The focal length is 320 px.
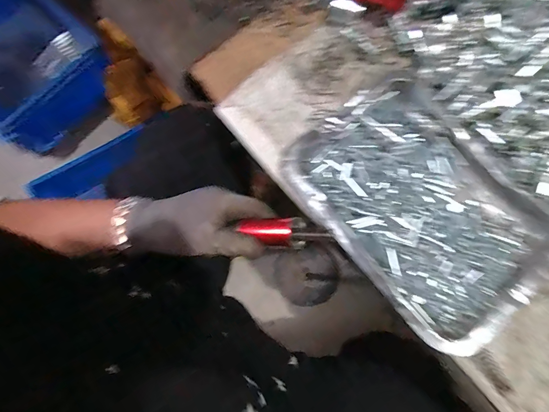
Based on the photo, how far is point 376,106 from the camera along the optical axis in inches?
13.62

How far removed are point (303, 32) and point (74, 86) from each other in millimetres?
668

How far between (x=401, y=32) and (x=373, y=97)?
0.103 metres

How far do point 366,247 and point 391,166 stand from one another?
0.092 metres

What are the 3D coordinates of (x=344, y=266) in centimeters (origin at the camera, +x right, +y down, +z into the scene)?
(19.4, 16.6, 85.7)

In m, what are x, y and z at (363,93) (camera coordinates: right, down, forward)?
(0.097, -0.122, 0.344)

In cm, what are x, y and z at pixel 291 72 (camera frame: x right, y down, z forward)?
(2.0, -15.6, 37.6)

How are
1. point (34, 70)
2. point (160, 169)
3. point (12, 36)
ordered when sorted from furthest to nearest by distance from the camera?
point (12, 36) → point (34, 70) → point (160, 169)

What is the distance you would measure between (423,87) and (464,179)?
0.361ft

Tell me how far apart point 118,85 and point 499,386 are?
0.945 m

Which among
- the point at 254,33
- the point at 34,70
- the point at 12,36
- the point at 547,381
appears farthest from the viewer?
the point at 12,36

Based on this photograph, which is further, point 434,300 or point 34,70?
point 34,70

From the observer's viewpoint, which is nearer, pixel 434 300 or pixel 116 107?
pixel 434 300

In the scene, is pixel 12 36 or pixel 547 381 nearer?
pixel 547 381

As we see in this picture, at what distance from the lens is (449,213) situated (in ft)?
1.057

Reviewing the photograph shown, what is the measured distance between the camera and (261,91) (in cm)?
36.7

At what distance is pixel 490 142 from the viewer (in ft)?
1.066

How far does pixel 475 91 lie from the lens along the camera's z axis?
1.036 ft

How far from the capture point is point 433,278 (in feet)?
0.995

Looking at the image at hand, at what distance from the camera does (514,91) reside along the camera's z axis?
0.998 ft

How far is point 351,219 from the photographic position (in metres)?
0.313

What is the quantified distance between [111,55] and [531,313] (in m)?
0.933

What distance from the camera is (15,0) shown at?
2.823 ft
